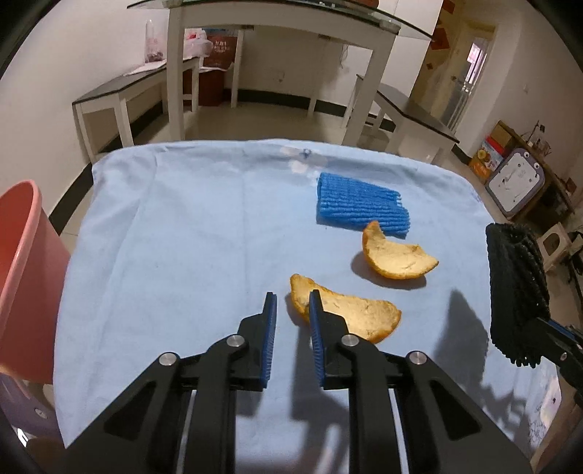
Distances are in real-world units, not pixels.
measured distance point (x=347, y=344) to point (x=245, y=270)	9.0 cm.
real distance point (x=341, y=233) to point (x=117, y=133)	138.6 cm.
depth of point (x=117, y=133)	87.3 cm.
point (x=396, y=234) or point (x=359, y=326) farther away	Point (x=396, y=234).
depth of point (x=347, y=344)	7.3 cm.
real distance point (x=359, y=326) to point (x=396, y=234)	11.1 cm.
camera range to point (x=341, y=233)	18.0 cm.
